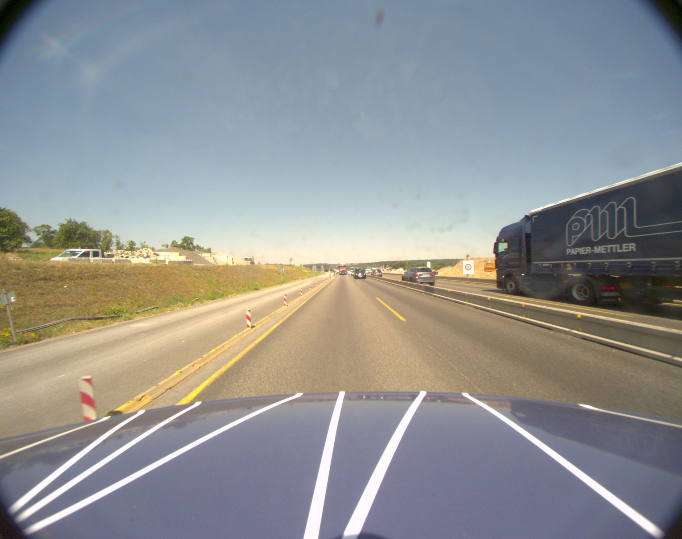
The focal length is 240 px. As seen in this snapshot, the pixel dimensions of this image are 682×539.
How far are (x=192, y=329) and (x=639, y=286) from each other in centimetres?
1360

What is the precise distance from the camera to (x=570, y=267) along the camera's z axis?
9.06 meters

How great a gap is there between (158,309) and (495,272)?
106 feet

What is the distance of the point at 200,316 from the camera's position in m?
9.64

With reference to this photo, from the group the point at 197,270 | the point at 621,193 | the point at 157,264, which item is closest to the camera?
the point at 621,193

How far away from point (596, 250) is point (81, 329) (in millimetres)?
17205

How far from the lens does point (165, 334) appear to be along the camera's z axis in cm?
691

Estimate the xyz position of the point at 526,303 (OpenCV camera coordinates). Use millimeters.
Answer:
(8010, 1344, 10444)

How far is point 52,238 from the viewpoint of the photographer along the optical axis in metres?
80.0

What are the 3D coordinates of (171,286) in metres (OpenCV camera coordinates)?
(-11.92, 1.01, 16.68)

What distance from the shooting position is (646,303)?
7268 millimetres

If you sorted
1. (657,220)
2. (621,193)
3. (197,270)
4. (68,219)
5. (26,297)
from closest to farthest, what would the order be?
1. (657,220)
2. (621,193)
3. (26,297)
4. (197,270)
5. (68,219)

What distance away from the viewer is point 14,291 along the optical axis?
367 inches

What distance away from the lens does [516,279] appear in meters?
12.0

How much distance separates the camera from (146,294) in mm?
14236

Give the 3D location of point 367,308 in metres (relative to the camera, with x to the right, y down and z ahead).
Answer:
(1.09, 1.54, 10.19)

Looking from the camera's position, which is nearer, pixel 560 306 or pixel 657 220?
pixel 657 220

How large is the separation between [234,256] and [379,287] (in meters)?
53.8

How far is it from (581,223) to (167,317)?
16.3m

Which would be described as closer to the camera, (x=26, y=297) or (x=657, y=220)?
(x=657, y=220)

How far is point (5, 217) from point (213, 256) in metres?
36.8

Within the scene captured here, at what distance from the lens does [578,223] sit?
868cm

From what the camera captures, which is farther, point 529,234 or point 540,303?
point 529,234
